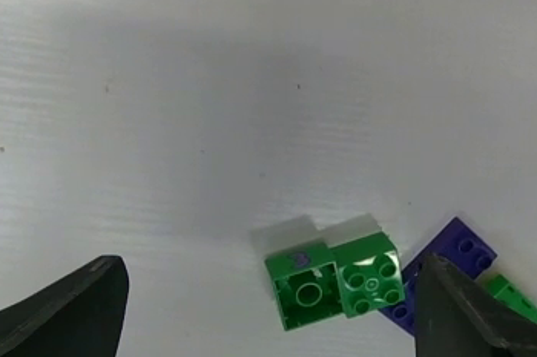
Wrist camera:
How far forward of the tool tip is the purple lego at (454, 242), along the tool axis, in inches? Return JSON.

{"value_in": 3.9}

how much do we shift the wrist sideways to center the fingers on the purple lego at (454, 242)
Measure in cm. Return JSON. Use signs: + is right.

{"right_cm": 9.8}

